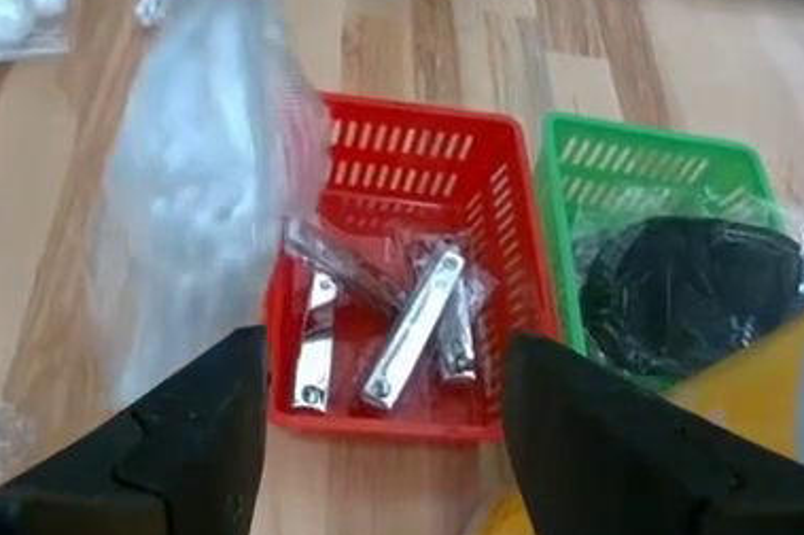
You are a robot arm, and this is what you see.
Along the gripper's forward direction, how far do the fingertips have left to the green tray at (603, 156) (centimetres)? The axial distance from the jaws to the green tray at (603, 156) is 23.9 centimetres.
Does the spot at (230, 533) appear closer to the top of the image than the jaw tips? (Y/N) N.
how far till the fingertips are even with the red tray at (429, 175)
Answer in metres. The forward distance from the fingertips along the gripper's axis to the red tray at (429, 175) is 0.236 metres.
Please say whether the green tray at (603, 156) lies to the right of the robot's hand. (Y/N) Y
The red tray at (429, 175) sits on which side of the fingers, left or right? In this image, the red tray at (429, 175) sits on the gripper's right.
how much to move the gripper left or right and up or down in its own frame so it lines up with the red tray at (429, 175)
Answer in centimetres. The in-plane displacement from the gripper axis to the red tray at (429, 175) amounts to 4.4 centimetres right and 3.7 centimetres down.
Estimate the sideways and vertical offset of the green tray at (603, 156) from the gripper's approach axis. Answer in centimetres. The sideways and vertical offset from the gripper's axis to the green tray at (603, 156) is 13.1 centimetres right and 2.8 centimetres down.
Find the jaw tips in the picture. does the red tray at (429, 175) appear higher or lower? The red tray at (429, 175) is higher in the picture.
